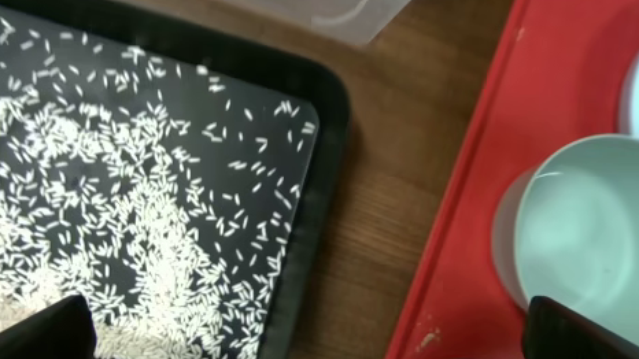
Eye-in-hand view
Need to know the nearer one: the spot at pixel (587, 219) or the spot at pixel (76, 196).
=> spot at pixel (76, 196)
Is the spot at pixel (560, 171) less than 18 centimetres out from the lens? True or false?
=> false
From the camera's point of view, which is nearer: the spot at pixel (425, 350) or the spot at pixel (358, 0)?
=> spot at pixel (358, 0)
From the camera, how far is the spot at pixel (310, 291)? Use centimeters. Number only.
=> 25.7
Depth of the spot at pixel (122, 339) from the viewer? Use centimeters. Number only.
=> 23.6
